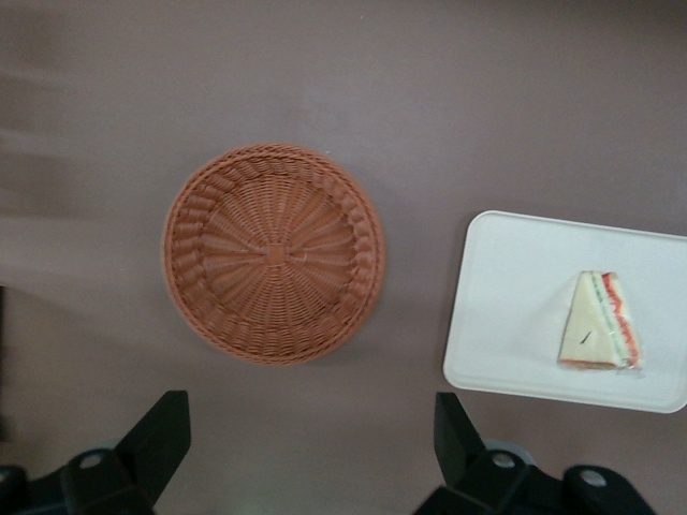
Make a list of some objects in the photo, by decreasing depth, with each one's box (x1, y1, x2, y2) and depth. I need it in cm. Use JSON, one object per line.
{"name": "white rectangular tray", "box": [443, 211, 687, 413], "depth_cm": 60.1}
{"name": "brown wicker basket", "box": [163, 144, 384, 364], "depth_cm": 58.5}

